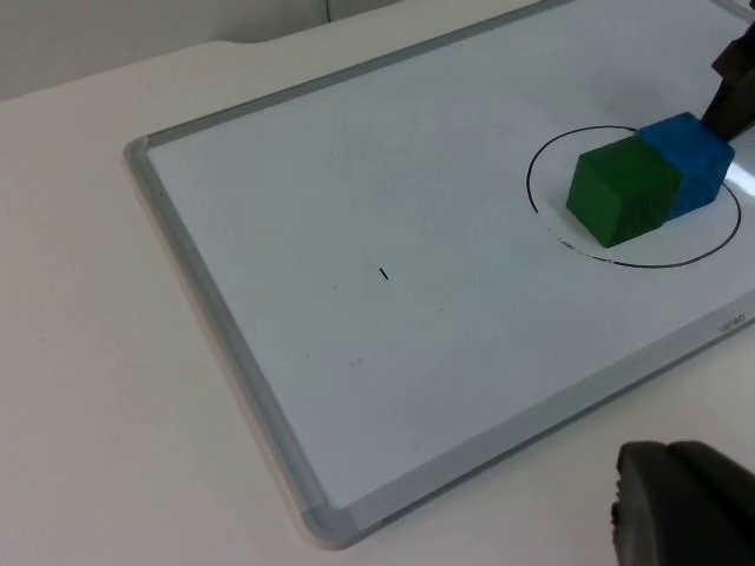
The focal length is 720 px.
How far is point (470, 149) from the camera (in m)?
0.59
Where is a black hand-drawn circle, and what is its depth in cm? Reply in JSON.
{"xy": [572, 132], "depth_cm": 60.2}
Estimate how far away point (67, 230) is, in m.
0.55
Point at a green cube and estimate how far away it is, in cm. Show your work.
Position in the image: (625, 185)
Edges: (585, 153), (658, 226)
Apparent size = √((658 − 585)² + (226 − 153)²) = 103 px
Actual size ≈ 7.6 cm
Depth = focal length × actual size ÷ apparent size = 720 × 7.6 ÷ 103 = 53.1 cm
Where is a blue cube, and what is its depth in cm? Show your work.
Position in the image: (696, 152)
Edges: (676, 116), (708, 203)
Apparent size = √((708 − 676)² + (203 − 116)²) = 93 px
Actual size ≈ 6.7 cm
Depth = focal length × actual size ÷ apparent size = 720 × 6.7 ÷ 93 = 51.9 cm
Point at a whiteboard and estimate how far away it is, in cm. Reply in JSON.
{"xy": [415, 311], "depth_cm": 48.6}
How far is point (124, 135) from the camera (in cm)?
62.8
